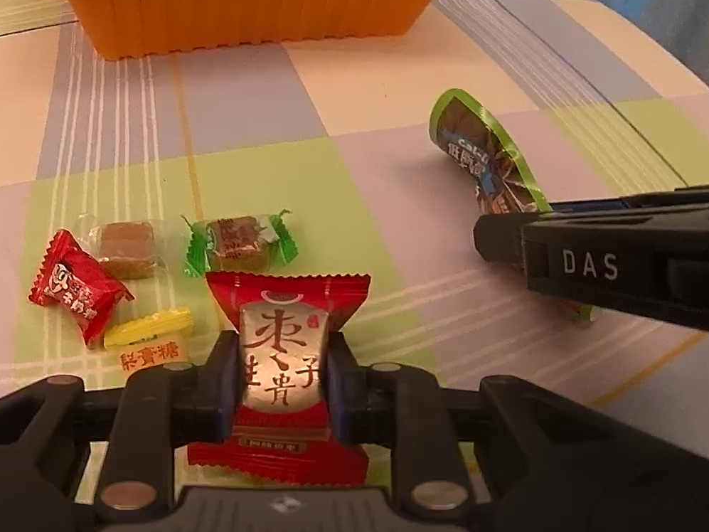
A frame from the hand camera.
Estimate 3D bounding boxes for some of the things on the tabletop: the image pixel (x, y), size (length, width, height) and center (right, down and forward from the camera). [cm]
red wrapped candy: [67, 276], [3.6, 2.3, 2.4], [-9.6, 1.2, 16.8] cm

